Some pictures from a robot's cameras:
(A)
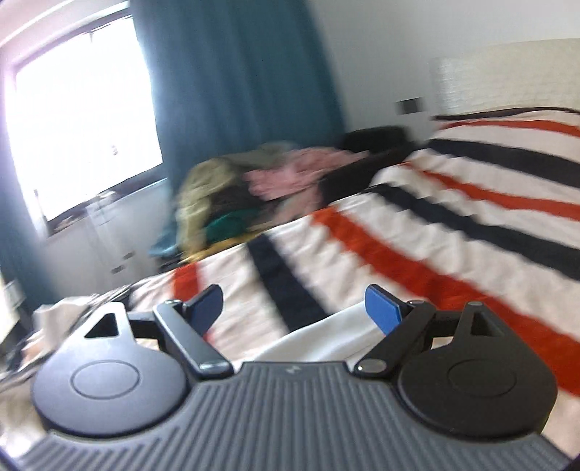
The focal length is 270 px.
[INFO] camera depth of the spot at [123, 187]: 150.7 cm
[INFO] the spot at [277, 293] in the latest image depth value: 47.7 cm
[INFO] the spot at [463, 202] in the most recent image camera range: 56.0 cm
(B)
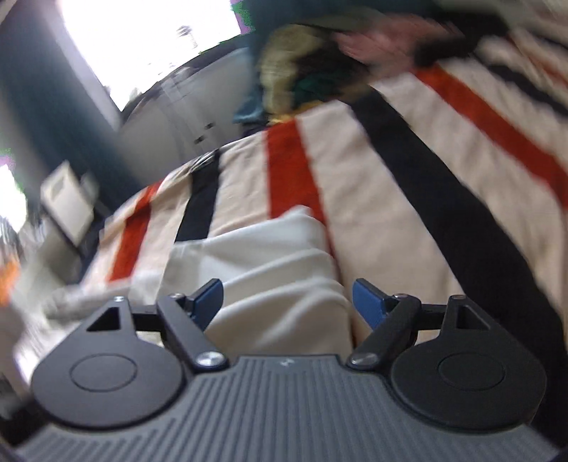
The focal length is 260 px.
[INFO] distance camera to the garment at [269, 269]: 25.2 cm
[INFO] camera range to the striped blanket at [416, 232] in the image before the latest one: 52.1 cm
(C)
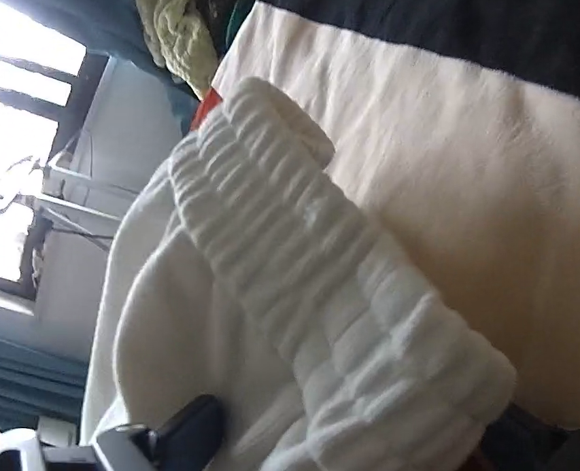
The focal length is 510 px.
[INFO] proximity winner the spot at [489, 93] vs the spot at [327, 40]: the spot at [489, 93]
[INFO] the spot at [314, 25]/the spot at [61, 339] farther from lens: the spot at [61, 339]
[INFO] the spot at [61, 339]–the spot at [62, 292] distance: 20.6 cm
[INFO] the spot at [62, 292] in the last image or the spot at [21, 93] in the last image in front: the spot at [21, 93] in the last image
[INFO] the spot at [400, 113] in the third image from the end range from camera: 147.4 cm
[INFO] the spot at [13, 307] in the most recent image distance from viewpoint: 177.3 cm
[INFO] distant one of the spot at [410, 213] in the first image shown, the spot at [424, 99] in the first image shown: the spot at [424, 99] in the first image shown
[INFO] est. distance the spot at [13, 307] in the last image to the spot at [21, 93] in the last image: 81.3 cm
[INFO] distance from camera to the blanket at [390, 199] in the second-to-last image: 32.4 cm
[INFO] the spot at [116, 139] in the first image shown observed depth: 145.4 cm
